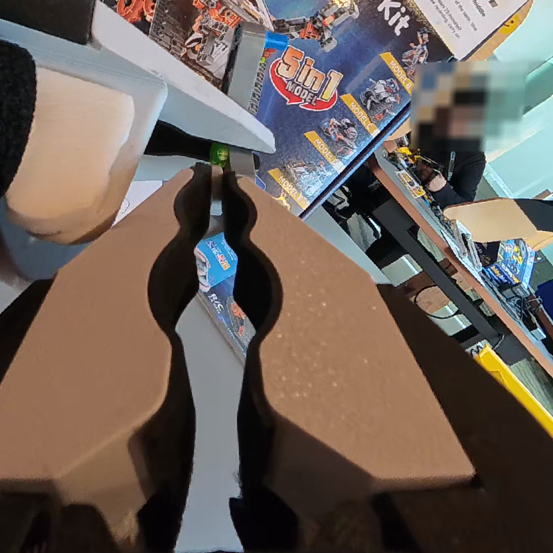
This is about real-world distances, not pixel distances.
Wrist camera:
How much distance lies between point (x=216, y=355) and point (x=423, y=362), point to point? 26.3cm
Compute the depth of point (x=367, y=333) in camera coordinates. 8.8cm
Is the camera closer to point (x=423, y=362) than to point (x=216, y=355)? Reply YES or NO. YES
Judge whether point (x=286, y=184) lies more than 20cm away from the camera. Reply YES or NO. YES
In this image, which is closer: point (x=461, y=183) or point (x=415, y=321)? point (x=415, y=321)
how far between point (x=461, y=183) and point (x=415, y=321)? 271.0cm
